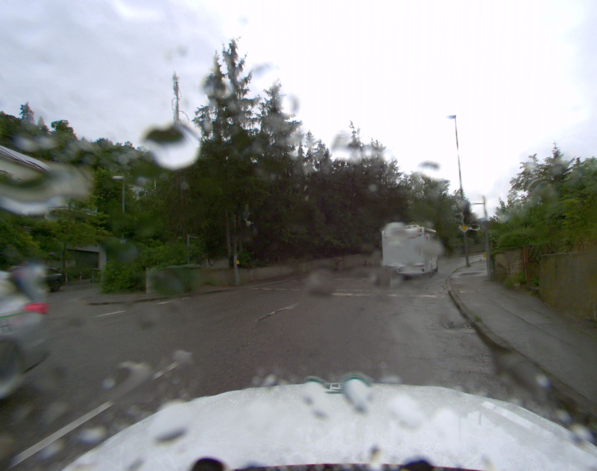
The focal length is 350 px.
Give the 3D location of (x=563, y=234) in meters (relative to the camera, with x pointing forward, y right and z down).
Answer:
(7.63, 6.18, -0.02)

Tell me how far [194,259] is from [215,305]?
25.5 ft

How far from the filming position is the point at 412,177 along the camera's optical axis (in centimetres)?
5109

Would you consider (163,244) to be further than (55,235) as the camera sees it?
No

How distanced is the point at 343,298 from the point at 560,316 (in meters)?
6.27

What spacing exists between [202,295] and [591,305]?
467 inches

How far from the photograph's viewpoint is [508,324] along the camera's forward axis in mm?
6147

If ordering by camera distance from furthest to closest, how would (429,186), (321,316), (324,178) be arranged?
(429,186) → (324,178) → (321,316)

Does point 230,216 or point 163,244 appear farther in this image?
point 230,216

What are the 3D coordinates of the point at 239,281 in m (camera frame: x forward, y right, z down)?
(19.16, -3.04, 2.44)

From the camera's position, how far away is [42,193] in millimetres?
44474

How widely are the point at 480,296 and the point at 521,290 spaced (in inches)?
51.0

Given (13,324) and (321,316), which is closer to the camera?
(13,324)

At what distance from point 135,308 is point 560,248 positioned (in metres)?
11.4

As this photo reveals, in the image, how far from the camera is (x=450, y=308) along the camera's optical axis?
8.81m

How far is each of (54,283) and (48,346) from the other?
2.50ft

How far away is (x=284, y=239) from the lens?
2201cm

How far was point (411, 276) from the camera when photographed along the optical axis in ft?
56.1

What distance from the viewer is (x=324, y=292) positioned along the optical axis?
13341 millimetres

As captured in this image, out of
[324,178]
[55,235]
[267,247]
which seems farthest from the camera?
[55,235]

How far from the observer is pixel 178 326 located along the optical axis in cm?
771

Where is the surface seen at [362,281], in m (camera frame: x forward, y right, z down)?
(17.63, 3.29, 2.31)

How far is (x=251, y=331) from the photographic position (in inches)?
278
